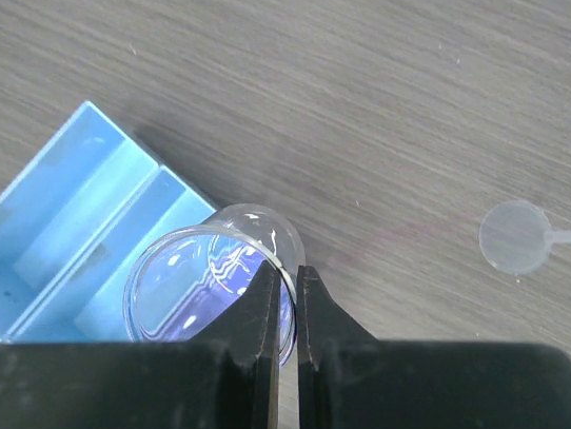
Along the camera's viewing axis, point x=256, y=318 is 0.09 m out.
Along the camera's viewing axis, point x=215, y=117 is 0.37 m out.
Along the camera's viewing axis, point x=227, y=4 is 0.37 m out.
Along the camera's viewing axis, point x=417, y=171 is 0.36 m out.
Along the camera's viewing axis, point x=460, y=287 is 0.35 m out.
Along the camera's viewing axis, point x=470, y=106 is 0.36 m out.
